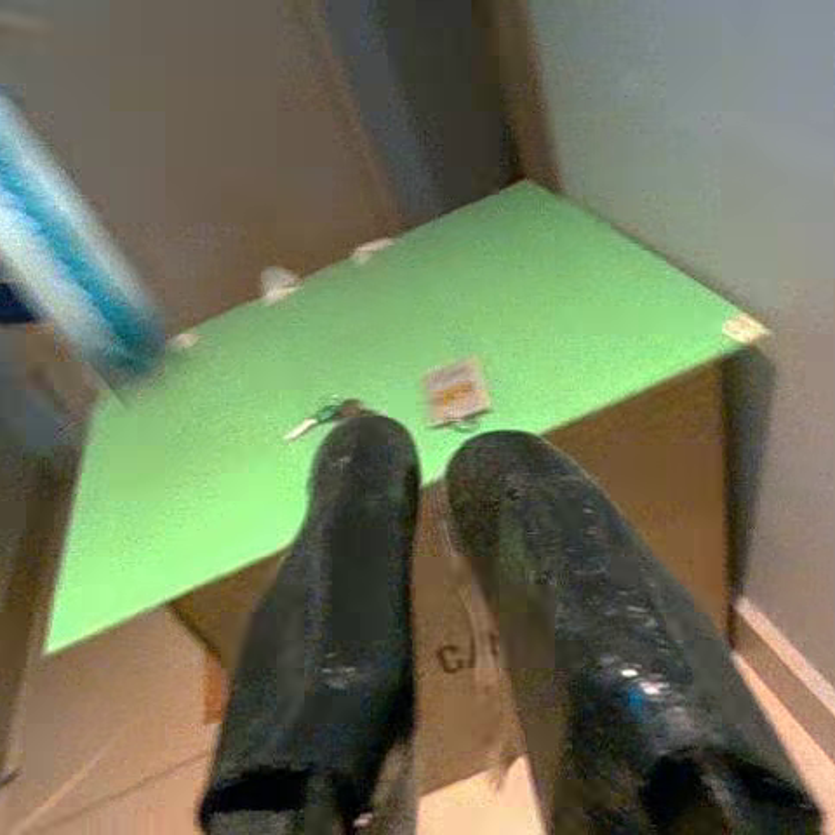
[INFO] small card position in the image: (456, 387)
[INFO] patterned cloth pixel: No patterned cloth visible
